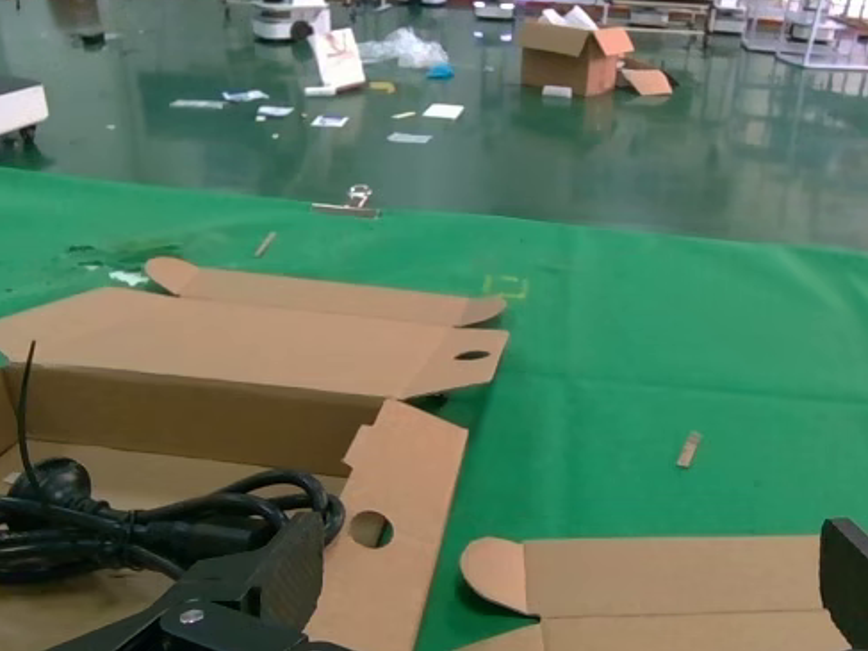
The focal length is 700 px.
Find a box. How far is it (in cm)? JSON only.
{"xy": [564, 56], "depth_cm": 397.4}
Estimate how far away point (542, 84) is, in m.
4.098
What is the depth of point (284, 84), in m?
3.811
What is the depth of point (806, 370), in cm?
53.5
